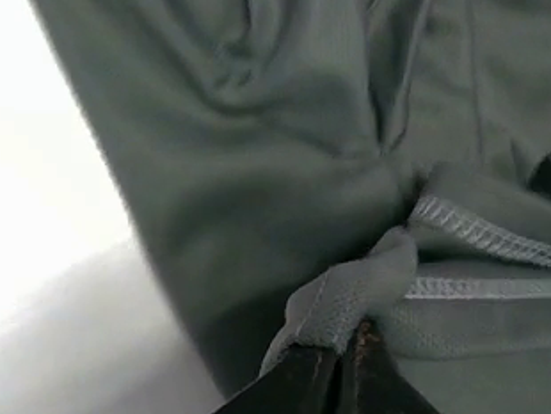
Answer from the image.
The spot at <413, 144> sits 9in from the camera.
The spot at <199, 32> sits 8in from the camera.
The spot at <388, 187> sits 8in from the camera.
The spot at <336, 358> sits 5in from the camera.
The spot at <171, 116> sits 8in from the camera.
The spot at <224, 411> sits 4in from the camera.
